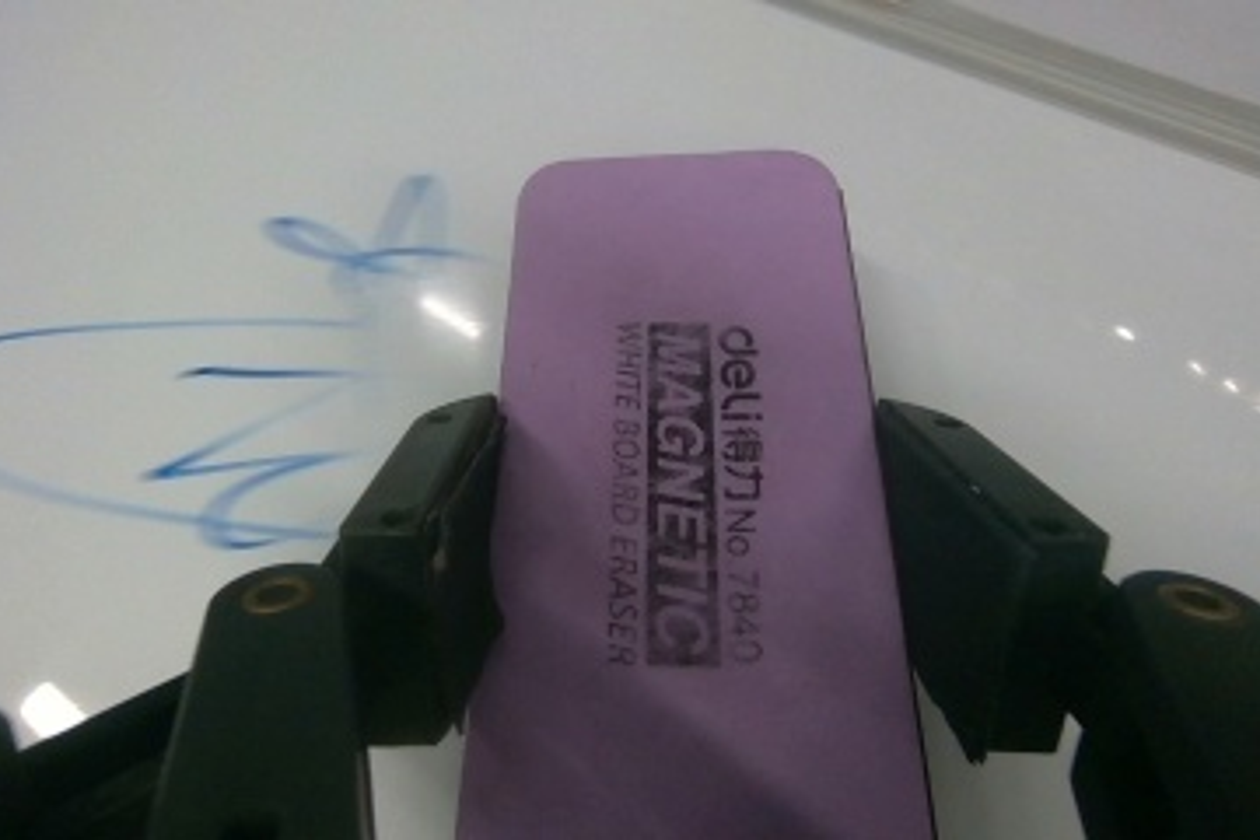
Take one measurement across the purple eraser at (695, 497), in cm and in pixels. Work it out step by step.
True size: about 4.2 cm
Opposite edges: (498, 497), (880, 497)
Size in the image = 880 - 498 = 382 px
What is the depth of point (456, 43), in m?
0.177
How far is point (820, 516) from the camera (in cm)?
8.2
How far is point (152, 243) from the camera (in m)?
0.156
